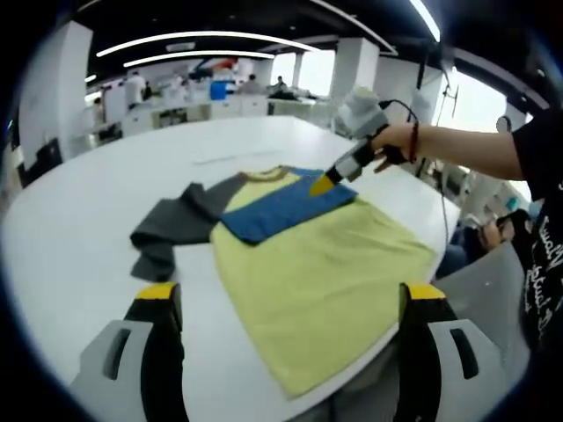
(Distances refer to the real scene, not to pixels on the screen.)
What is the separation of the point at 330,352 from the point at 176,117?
486.5cm

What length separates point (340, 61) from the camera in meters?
3.122

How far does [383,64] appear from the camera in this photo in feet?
9.888

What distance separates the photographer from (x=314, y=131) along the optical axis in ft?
2.894

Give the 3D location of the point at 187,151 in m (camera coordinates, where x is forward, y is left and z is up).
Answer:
(0.547, 0.341, 0.195)

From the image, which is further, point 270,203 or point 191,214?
point 270,203

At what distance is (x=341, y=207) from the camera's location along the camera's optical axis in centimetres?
39.3

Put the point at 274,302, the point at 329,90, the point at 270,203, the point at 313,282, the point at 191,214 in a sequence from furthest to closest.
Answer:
the point at 329,90
the point at 270,203
the point at 191,214
the point at 313,282
the point at 274,302

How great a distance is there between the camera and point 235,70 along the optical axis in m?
4.691

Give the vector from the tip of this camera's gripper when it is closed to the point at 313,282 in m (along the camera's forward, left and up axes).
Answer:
(0.118, -0.037, -0.050)

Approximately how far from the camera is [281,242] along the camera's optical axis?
0.973ft

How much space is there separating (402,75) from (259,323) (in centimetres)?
486.8

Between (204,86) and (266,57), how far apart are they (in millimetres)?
4865

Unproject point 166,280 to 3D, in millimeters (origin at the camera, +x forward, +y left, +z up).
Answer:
(210, 173, -101)

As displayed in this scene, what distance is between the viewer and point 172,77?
3842mm

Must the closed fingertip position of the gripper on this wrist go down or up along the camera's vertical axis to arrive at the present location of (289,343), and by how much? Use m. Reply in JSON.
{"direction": "down", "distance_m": 0.100}

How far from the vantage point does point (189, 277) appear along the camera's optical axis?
0.223 metres

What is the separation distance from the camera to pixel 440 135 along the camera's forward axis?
182 mm

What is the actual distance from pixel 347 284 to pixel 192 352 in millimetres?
223

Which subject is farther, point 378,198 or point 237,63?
point 237,63

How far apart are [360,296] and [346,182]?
13.18 inches

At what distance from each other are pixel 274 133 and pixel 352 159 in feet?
1.902

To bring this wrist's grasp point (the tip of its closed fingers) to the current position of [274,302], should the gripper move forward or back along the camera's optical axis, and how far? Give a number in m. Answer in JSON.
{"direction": "forward", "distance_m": 0.088}

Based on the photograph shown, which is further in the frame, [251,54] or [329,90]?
[251,54]

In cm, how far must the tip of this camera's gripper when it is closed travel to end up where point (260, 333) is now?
10.9

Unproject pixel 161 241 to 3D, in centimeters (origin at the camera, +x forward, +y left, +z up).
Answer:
(25.8, 21.3, -5.4)

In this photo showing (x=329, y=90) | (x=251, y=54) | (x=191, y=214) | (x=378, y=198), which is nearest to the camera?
(x=191, y=214)
